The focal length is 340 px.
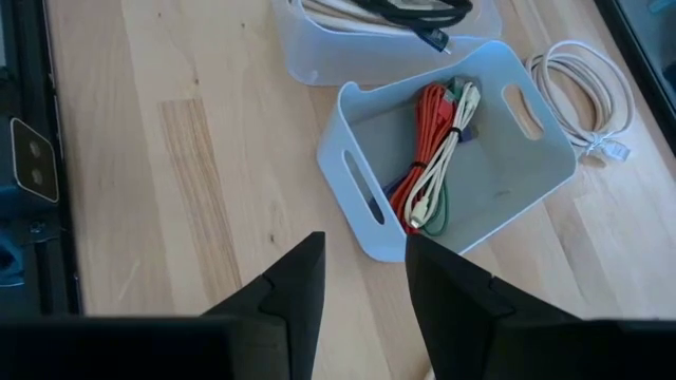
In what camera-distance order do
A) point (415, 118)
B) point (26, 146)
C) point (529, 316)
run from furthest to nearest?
point (415, 118) > point (26, 146) > point (529, 316)

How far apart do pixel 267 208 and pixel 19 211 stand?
0.15 meters

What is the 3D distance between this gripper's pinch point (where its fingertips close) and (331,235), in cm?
17.5

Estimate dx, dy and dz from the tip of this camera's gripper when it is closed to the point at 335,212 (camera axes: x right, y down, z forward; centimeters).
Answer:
(-1.2, 0.1, 18.0)

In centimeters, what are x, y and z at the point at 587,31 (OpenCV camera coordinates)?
(37.6, -23.7, 50.9)

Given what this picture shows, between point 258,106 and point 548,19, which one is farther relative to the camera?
point 548,19

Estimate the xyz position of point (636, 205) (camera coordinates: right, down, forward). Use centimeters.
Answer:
(37.8, 2.0, 42.9)

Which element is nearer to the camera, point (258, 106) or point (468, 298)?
point (468, 298)

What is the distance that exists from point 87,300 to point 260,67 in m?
0.22

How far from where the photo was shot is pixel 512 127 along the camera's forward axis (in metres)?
0.34

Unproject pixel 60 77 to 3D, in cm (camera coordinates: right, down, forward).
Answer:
(-20.2, -8.2, 24.9)

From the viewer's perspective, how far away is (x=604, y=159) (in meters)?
0.43

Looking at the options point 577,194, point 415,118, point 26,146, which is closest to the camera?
point 26,146

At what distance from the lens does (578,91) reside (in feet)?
1.51

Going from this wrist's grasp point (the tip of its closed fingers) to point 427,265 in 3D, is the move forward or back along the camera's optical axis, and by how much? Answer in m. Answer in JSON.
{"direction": "back", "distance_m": 0.022}

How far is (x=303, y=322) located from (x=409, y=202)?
0.692ft

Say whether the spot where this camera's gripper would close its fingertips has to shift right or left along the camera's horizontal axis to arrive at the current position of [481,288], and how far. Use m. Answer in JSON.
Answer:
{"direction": "right", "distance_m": 0.019}

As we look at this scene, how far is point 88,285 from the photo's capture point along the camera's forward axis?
21.8 centimetres

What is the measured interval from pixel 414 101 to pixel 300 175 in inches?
5.49

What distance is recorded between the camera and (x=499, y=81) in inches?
12.89

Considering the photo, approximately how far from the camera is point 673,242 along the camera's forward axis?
432mm

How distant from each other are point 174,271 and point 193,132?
4.21 inches

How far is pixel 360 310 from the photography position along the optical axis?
0.895 feet

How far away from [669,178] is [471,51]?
1.285 ft

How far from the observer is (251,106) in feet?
0.96

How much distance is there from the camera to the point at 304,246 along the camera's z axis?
0.301ft
